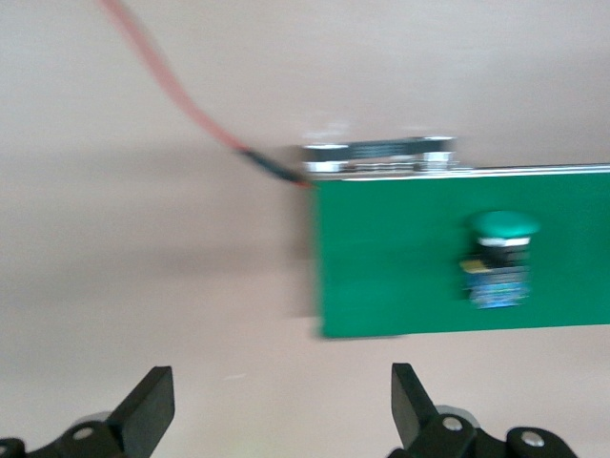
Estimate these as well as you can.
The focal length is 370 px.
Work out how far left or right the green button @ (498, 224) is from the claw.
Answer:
right by 0.166 m
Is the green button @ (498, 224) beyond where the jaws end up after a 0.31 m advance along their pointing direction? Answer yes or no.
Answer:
no
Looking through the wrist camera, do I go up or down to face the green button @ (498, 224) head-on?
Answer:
up
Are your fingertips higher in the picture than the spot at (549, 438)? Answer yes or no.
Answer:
yes
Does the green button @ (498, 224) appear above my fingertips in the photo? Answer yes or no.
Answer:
yes
